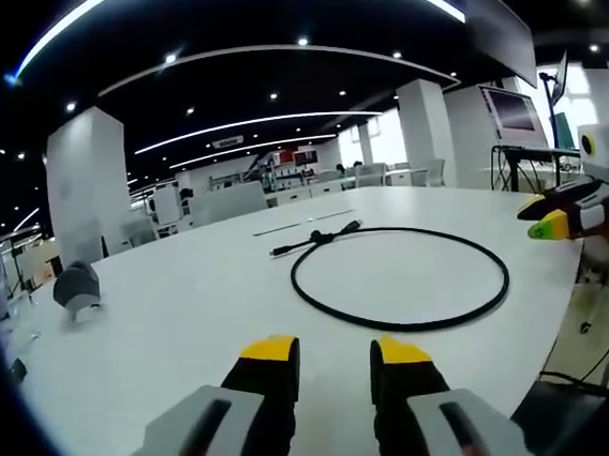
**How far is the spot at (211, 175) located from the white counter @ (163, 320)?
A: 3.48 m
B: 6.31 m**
B

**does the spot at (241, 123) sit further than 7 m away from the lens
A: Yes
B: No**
B

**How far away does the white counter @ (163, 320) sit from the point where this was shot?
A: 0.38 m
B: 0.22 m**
B

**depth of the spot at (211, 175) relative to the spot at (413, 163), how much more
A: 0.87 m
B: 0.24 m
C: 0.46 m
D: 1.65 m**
D

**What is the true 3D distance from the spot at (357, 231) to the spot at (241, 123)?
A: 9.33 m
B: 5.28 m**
B

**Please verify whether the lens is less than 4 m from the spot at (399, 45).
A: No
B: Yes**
B

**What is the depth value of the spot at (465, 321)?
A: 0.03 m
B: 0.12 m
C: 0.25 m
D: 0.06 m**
B

